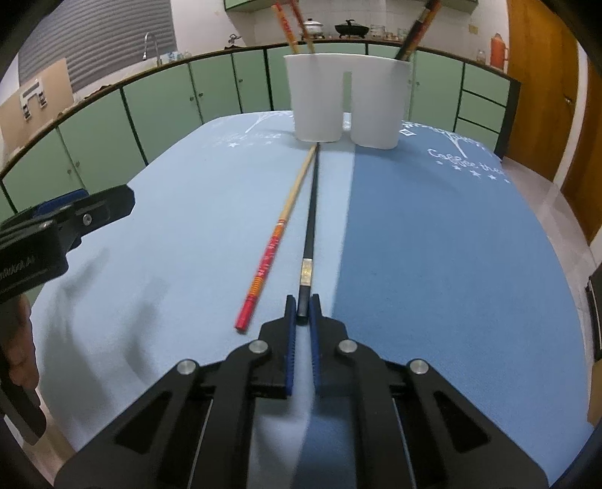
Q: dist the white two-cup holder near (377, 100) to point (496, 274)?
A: Around 8.7 in.
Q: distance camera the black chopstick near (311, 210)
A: Around 7.1 in.
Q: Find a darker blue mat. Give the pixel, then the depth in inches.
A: (444, 233), 6.3 in
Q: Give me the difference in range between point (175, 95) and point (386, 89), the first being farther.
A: Around 34.0 in.
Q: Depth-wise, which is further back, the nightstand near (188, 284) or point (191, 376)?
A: This image doesn't seem to have a nightstand in it.
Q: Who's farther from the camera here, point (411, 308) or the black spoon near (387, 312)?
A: I can't tell, because I don't see any black spoon.
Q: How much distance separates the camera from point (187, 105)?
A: Around 46.4 in.
